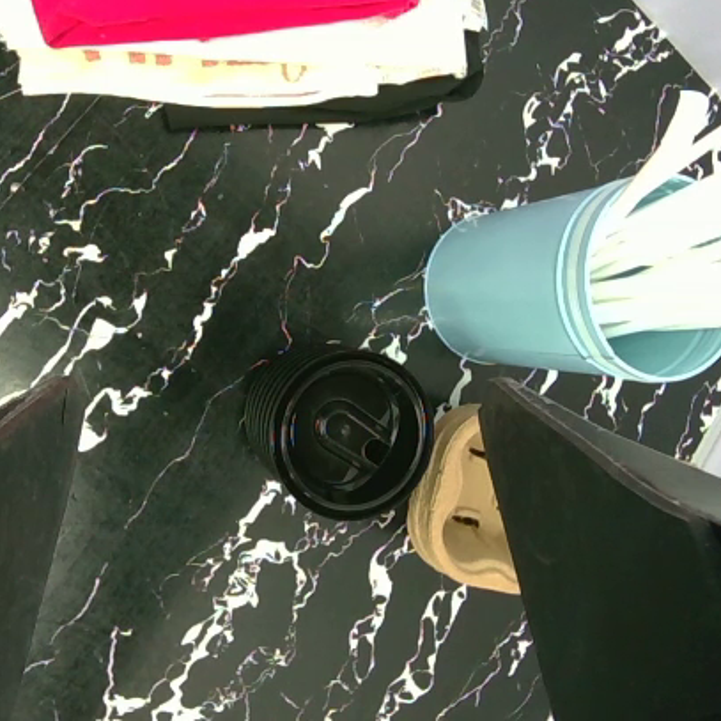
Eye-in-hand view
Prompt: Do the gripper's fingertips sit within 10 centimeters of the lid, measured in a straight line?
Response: nope

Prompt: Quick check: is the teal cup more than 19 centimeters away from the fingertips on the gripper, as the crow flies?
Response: yep

